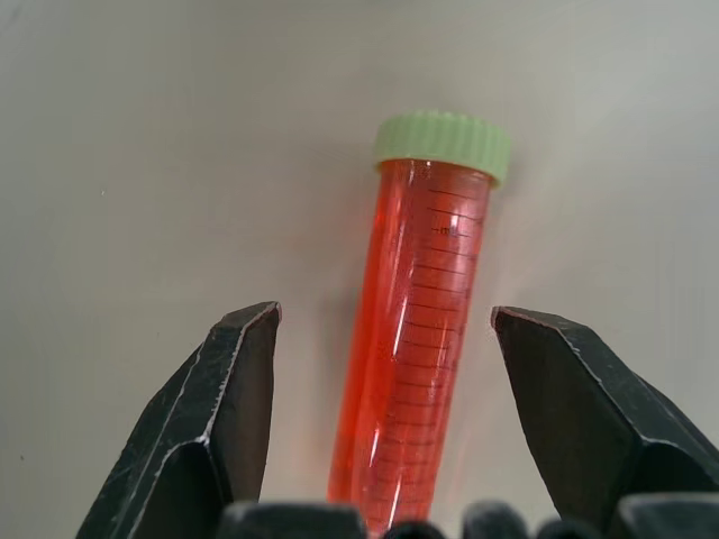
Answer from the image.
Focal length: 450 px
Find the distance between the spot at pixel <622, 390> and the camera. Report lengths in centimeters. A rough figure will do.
That's 6 cm.
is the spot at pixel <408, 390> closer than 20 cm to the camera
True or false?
True
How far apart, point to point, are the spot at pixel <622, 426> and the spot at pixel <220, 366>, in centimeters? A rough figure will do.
~6 cm
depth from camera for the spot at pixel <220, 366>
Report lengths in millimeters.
Somewhere near 68 mm.
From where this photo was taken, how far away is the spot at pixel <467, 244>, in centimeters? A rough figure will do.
Close to 11 cm.
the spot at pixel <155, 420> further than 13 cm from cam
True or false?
False
